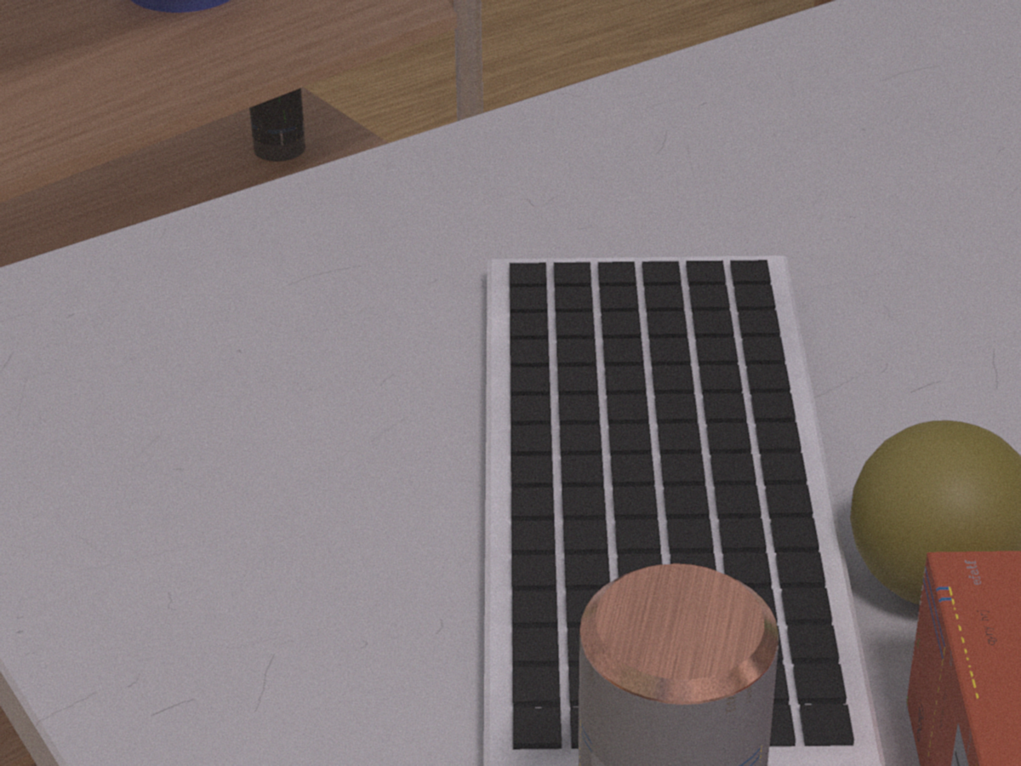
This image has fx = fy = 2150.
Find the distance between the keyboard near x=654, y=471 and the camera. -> Close to 0.815 m.
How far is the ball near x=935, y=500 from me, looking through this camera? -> About 0.732 m.
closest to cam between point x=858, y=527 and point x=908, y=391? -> Point x=858, y=527 sits closer.
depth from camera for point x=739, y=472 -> Estimated at 0.809 m.
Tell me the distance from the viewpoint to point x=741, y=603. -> Around 0.580 m.
